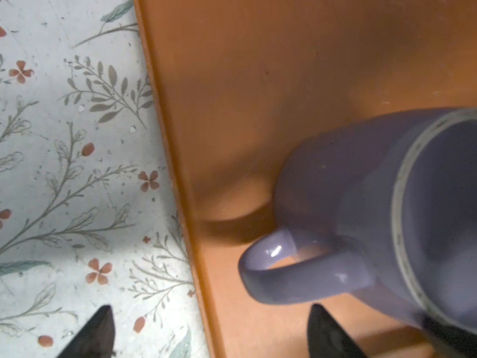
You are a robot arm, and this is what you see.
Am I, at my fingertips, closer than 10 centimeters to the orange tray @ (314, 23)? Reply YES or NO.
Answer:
NO
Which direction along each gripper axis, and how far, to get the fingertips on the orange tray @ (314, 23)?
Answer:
7.1 centimeters to the right, then 7.5 centimeters up, then 14.5 centimeters forward
